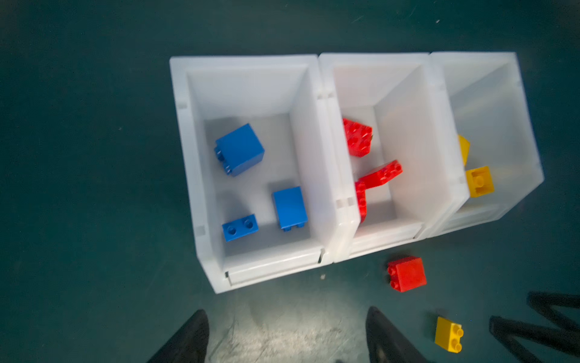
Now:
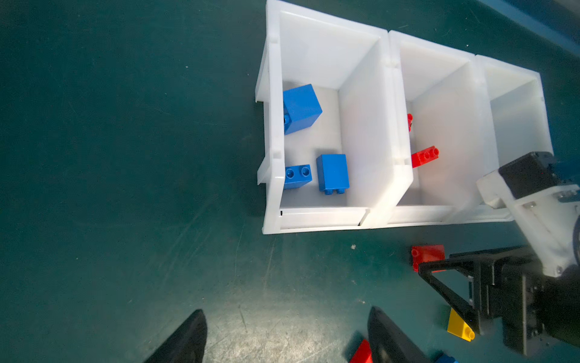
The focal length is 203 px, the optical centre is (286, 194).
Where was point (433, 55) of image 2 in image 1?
[376, 67]
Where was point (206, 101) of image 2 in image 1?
[146, 160]
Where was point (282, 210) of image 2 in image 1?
[227, 270]
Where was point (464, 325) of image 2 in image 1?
[451, 333]
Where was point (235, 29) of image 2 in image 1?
[165, 74]
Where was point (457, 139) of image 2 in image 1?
[419, 150]
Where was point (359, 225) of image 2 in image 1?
[319, 262]
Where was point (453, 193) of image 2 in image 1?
[422, 207]
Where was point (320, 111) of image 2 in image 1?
[262, 150]
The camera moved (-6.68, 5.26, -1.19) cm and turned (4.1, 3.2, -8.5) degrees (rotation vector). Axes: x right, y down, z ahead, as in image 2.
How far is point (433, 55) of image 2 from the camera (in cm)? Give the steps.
Same point in image 1: (376, 67)
Lens distortion: small, but non-square pixels can throw off triangulation
Depth ~ 21.6 cm
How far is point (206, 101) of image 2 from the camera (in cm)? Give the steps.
Same point in image 1: (146, 160)
Lens distortion: small, but non-square pixels can throw off triangulation
Depth ~ 21.9 cm
